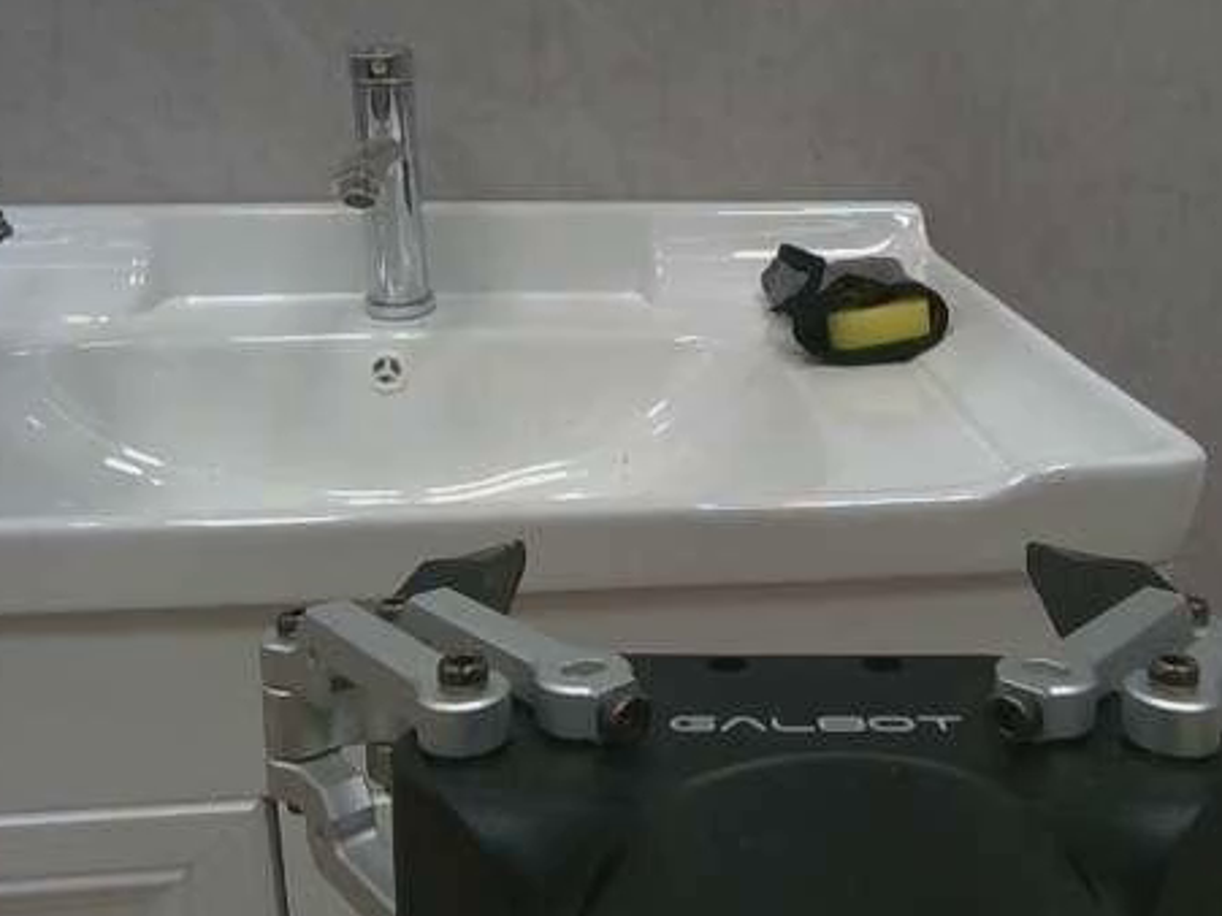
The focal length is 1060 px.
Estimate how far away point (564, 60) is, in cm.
80.9
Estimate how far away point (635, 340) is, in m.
0.743
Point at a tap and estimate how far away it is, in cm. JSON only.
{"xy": [375, 177], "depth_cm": 65.2}
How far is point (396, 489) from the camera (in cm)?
72.1
